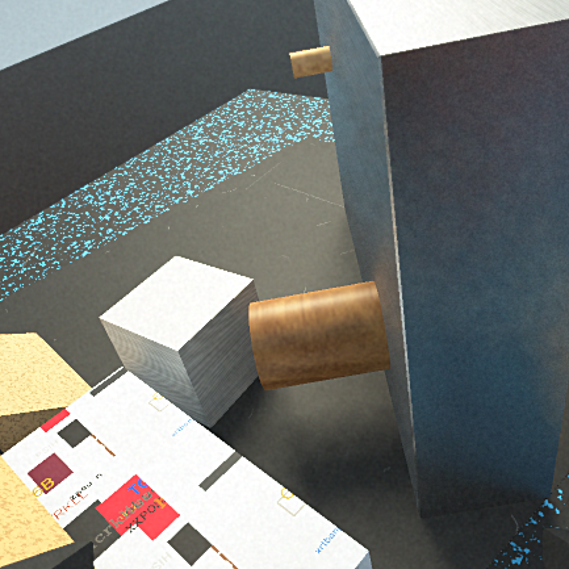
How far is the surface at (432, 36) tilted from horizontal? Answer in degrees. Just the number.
0
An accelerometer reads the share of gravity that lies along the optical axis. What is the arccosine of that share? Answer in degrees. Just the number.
53
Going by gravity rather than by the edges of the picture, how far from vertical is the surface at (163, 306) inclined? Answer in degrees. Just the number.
90
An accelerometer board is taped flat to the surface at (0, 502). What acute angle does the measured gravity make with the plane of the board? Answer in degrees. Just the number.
44
